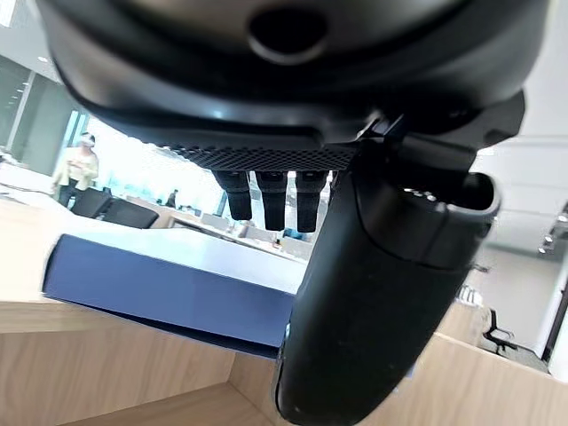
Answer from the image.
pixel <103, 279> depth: 15.2 centimetres
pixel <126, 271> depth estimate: 15.4 centimetres
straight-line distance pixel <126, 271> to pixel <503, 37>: 18.0 centimetres
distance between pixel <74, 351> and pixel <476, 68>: 48.8 centimetres
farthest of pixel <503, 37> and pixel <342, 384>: pixel <342, 384>
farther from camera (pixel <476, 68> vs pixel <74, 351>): pixel <74, 351>
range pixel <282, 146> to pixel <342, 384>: 7.3 centimetres
